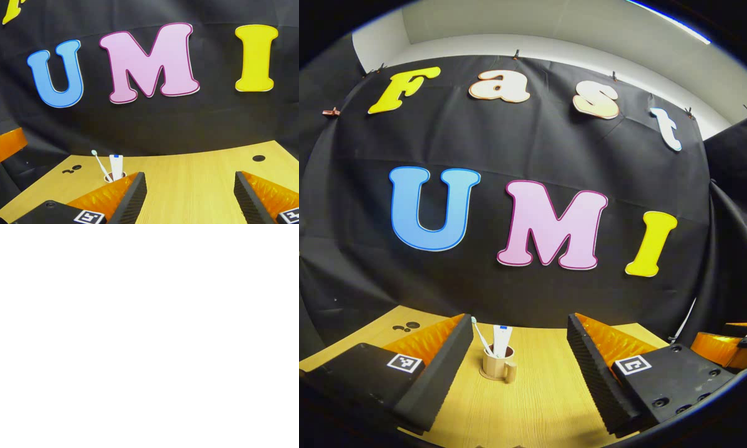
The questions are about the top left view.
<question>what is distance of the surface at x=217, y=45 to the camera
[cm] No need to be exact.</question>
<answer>60 cm</answer>
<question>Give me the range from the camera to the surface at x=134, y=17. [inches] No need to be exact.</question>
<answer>24 in</answer>
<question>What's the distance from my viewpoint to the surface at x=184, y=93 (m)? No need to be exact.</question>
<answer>0.68 m</answer>
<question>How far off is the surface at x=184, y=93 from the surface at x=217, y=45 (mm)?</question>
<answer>252 mm</answer>
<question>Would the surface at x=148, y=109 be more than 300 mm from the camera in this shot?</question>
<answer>yes</answer>
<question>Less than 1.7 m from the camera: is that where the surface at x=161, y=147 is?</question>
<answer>yes</answer>
